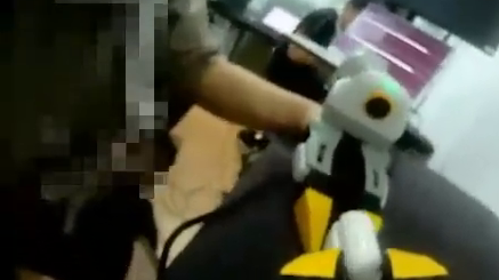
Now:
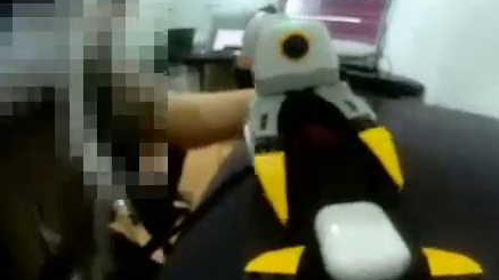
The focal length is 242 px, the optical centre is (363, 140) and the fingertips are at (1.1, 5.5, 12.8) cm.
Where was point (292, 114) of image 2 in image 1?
[340, 158]
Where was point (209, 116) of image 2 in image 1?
[254, 100]
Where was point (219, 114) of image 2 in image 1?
[266, 107]
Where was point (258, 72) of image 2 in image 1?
[334, 103]
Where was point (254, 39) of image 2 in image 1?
[343, 74]
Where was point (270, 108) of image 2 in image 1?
[329, 139]
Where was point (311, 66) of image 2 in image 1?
[379, 129]
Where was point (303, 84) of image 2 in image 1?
[360, 134]
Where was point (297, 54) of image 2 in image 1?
[376, 113]
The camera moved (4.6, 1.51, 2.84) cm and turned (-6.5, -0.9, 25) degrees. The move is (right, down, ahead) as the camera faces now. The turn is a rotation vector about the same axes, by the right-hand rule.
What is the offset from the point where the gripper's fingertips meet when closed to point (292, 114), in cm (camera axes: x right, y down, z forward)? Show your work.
In image 1: (340, 158)
Lens distortion: small
With the camera's turn undone = (340, 158) rotated by (6.5, 0.9, -25) degrees = (348, 139)
Parallax in x = 348 - 292 = 56 px
Pixels from centre = 348 - 363 = -15 px
Depth = (focal length · move right - pixels from centre · move ahead) / parallax = (242 · 4.6 - (-15) · 2.84) / 56 = (1113.2 - (-42.6)) / 56 = 1155.8 / 56 = 20.6 cm
Right of the camera ≈ -6.2 cm
Down from the camera ≈ -2.2 cm
Offset = (right, down, depth) - fingertips = (-6.2, -2.2, 20.6) - (1.1, 5.5, 12.8) = (-7.3, -7.7, 7.8) cm
Between the fingers? no
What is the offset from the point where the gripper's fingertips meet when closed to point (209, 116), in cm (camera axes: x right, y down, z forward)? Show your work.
In image 1: (254, 100)
Lens distortion: too large to triangulate
Depth by eye ≈ 26.0 cm
Right of the camera ≈ -19.4 cm
Down from the camera ≈ -3.1 cm
Offset = (right, down, depth) - fingertips = (-19.4, -3.1, 26.0) - (1.1, 5.5, 12.8) = (-20.5, -8.6, 13.2) cm
Between the fingers? no
